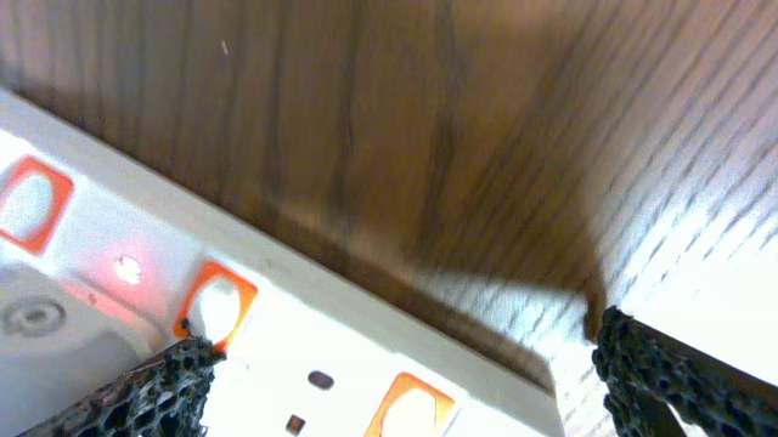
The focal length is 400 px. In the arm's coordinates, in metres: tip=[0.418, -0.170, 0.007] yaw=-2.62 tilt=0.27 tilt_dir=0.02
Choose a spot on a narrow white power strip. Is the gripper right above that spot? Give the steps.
Narrow white power strip: pixel (134, 256)
Spot straight below the gripper: (384, 361)
Offset right in the image ≈ -0.062 m
Offset up in the image ≈ 0.023 m
Image right, in the arm's axes = (cos(yaw), sin(yaw)) = (cos(-2.62), sin(-2.62)) = (-0.867, -0.498)
Image up, in the arm's axes = (-sin(yaw), cos(yaw)) = (0.498, -0.867)
Move = offset right * image right + offset up * image up = -0.062 * (-0.867, -0.498) + 0.023 * (0.498, -0.867) = (0.065, 0.011) m
New position = tip + move = (0.418, -0.170) + (0.065, 0.011) = (0.483, -0.159) m
Distance to move = sqrt(0.065^2 + 0.011^2) = 0.066 m
Lined up (within 0.02 m)? 0.066 >= 0.02, so no
